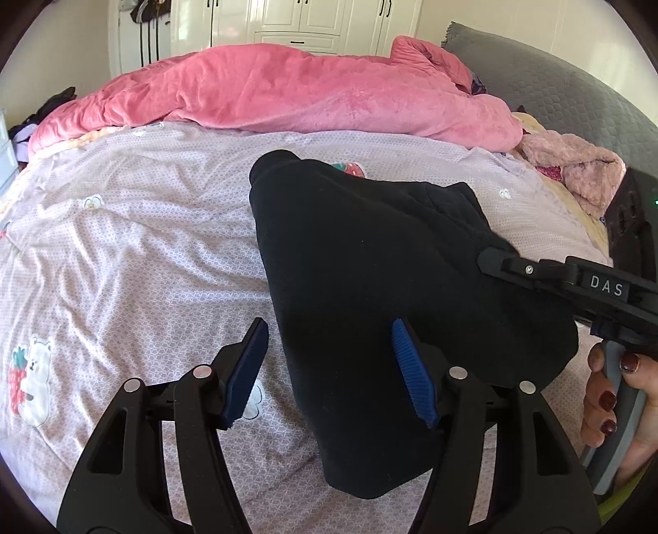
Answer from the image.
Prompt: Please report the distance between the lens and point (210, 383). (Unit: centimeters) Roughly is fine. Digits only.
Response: 7

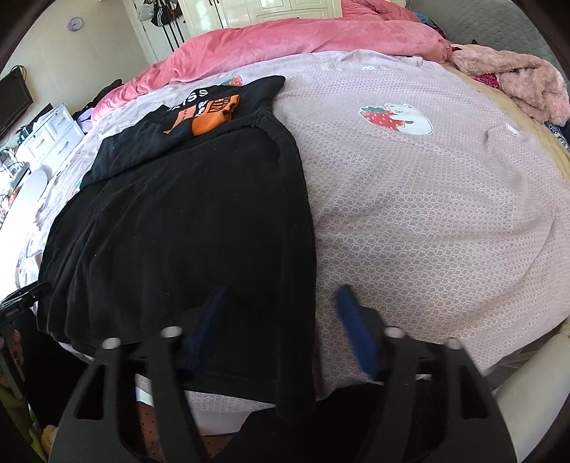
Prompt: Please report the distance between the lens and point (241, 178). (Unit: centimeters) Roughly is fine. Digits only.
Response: 17

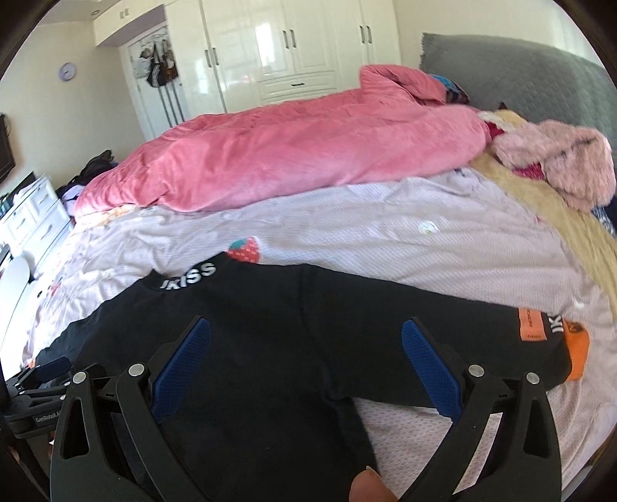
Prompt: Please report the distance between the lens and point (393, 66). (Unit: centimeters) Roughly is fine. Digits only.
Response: 75

